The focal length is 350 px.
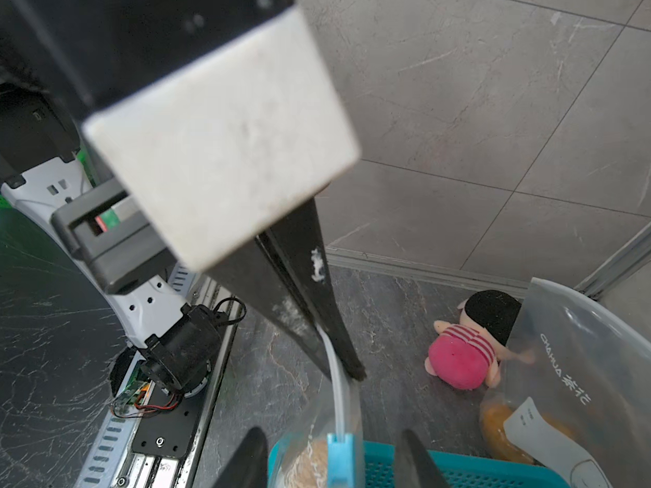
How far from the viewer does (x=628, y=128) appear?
503 mm

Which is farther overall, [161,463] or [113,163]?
[161,463]

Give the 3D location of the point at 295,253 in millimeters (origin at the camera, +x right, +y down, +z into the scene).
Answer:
(-10, 3, 120)

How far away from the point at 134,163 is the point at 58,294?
658 mm

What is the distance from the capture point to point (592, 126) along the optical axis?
508 millimetres

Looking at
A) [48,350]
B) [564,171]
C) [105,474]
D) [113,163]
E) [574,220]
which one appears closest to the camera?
[113,163]

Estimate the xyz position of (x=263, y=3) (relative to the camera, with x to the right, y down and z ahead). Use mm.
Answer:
(-8, -28, 44)

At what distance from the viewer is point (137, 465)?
443 mm

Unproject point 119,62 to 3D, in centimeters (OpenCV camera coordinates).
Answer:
(-2.3, -1.9, 4.0)

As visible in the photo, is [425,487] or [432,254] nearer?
[425,487]

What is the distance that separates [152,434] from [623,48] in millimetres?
761

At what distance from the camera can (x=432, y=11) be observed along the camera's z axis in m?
0.434

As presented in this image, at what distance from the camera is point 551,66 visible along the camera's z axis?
0.459 meters

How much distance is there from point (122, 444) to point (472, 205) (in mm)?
639

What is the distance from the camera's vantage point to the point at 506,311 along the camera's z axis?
0.549 m

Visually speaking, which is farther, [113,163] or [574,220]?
[574,220]

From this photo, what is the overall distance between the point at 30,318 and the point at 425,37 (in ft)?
2.220

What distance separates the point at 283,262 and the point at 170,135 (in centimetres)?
8.2

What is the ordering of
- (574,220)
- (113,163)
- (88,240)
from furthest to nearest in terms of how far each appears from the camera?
(574,220) > (88,240) > (113,163)

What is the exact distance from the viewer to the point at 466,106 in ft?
1.681

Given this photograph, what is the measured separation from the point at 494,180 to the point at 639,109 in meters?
0.206

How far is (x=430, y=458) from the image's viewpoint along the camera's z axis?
0.086 meters

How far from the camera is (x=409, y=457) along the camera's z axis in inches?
3.50
